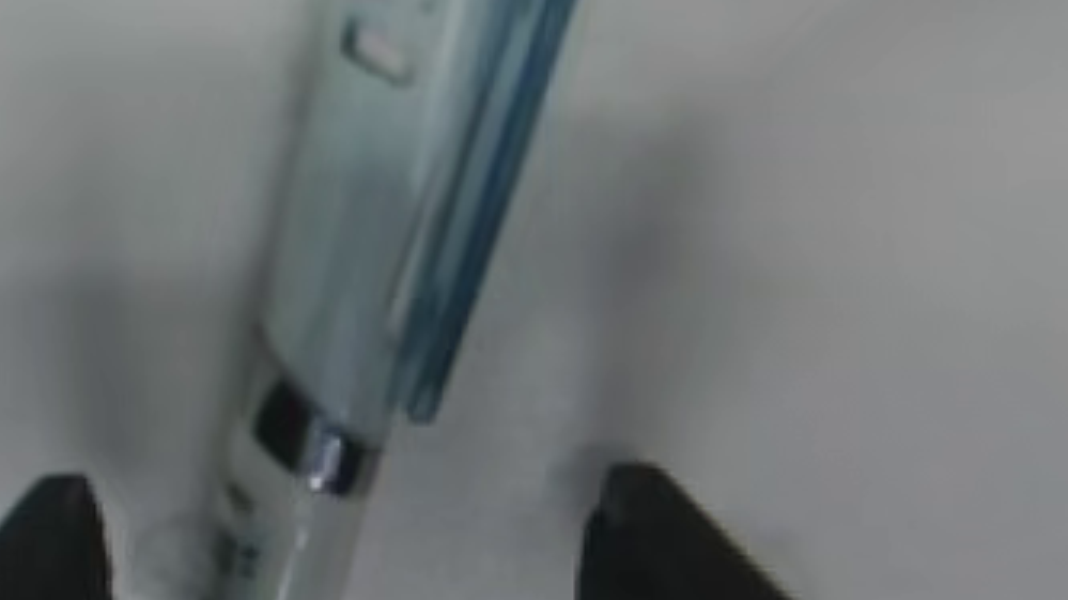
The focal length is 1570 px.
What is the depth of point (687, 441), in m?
0.12
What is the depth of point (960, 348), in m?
0.12
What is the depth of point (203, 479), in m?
0.13
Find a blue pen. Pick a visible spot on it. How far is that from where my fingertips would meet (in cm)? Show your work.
Where the fingertips would meet: at (332, 517), depth ≈ 12.1 cm
Blue pen: at (373, 251), depth ≈ 10.9 cm
Forward = object depth − fingertip depth = 10.9 − 12.1 = -1.2 cm
Right of the fingertips ≈ 0.3 cm
Down from the fingertips ≈ -2.1 cm
Straight-line distance = √(forward² + right² + down²) = √((-1.2)² + 0.3² + (-2.1)²) = 2.4 cm
